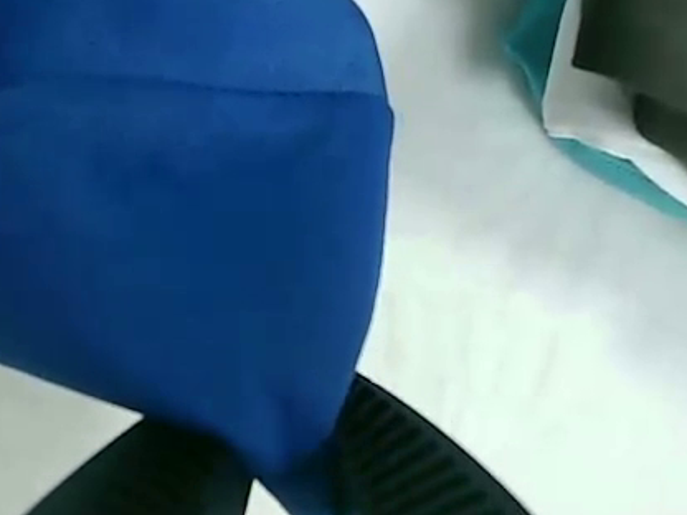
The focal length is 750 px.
By my estimate, point (x=651, y=469) is 0.214 m from the camera.
In camera coordinates, point (x=590, y=207) has a depth of 0.200 m.
The scene depth at point (x=565, y=142) is 0.192 m.
Point (x=663, y=476) appears at a camera distance of 0.215 m.
